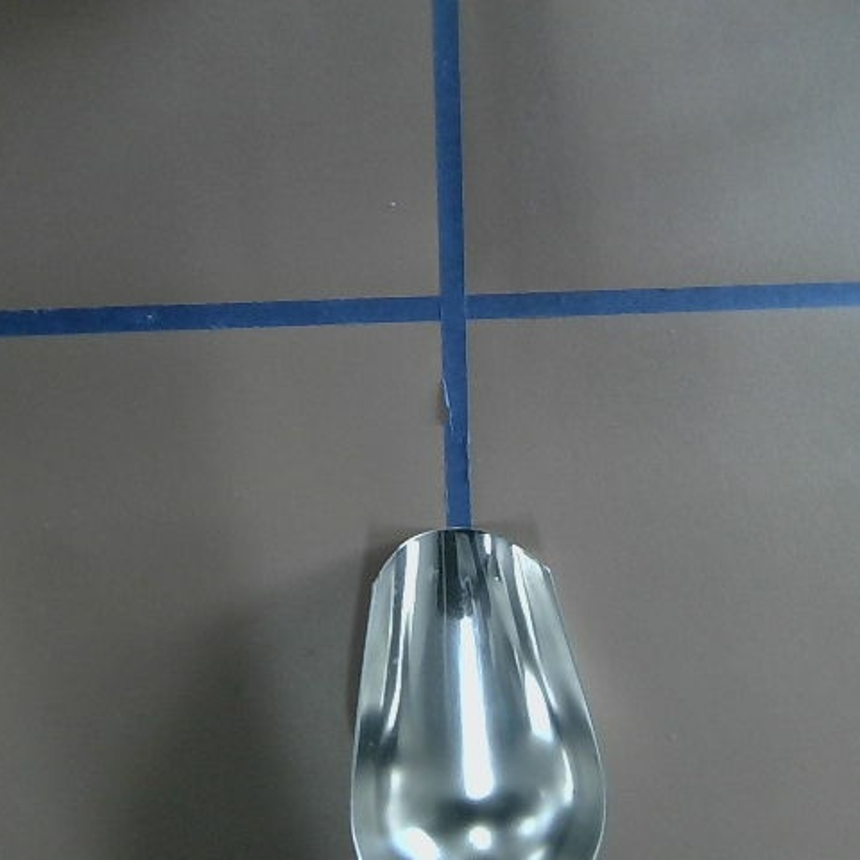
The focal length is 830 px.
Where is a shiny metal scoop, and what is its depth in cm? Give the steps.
Pixel: (475, 744)
Endpoints: (359, 695), (583, 695)
Size in the image = 583 - 359 = 224 px
Real size ≈ 8.9 cm
Distance from the camera = focal length × real size / size in the image = 830 × 8.9 / 224 = 33.0 cm
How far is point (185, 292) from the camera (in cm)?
32.4
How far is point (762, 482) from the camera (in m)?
0.348
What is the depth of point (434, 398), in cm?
33.5
